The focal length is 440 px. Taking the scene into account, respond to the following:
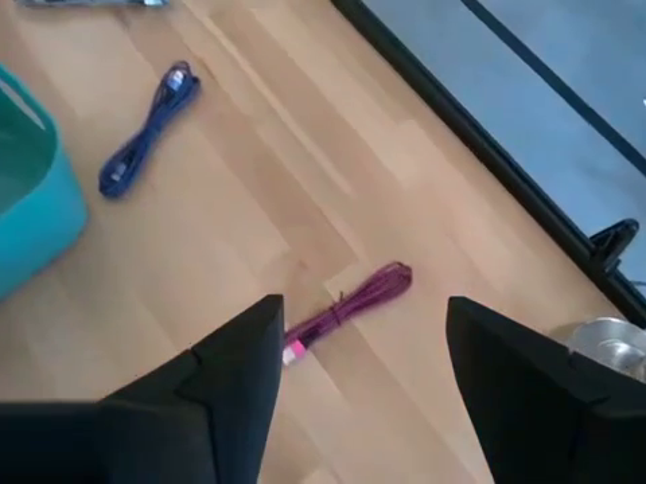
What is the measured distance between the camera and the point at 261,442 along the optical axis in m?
0.088

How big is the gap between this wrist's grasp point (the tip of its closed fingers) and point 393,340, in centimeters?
32.4

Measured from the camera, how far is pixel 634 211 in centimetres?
152.9

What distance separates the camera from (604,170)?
157.3cm

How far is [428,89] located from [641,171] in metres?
1.515

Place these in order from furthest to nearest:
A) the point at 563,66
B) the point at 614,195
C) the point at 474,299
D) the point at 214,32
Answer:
the point at 563,66, the point at 614,195, the point at 214,32, the point at 474,299

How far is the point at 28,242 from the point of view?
0.333 m

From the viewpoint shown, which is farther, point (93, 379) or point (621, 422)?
point (93, 379)

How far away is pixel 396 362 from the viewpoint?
1.351ft

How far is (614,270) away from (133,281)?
0.486 m

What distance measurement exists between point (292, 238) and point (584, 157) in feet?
5.051

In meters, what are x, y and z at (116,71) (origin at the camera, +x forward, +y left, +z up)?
(0.477, 0.225, 0.186)

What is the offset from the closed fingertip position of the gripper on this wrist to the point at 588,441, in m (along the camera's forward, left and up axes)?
(-0.051, -0.024, -0.009)

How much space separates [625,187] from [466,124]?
4.627 ft

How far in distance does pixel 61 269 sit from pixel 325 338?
0.248 metres

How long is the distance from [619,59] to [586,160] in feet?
1.902

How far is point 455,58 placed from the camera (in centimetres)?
165.5

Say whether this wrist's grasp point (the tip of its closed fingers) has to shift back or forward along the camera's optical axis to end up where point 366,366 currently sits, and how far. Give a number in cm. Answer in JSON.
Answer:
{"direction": "forward", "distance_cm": 29.8}

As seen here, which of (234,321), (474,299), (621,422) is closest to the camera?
(621,422)

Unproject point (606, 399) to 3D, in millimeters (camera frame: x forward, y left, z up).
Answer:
(60, -39, -22)

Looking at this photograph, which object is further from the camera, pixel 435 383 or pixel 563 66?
pixel 563 66

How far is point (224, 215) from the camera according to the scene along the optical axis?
1.435ft

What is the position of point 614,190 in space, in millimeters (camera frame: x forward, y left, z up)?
(1548, -1049, 187)

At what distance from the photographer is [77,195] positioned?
370 millimetres

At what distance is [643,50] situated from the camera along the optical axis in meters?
1.827

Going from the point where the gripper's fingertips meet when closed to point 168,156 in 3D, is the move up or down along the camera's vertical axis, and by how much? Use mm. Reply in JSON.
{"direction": "up", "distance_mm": 106}

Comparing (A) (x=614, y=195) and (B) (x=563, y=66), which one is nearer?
(A) (x=614, y=195)
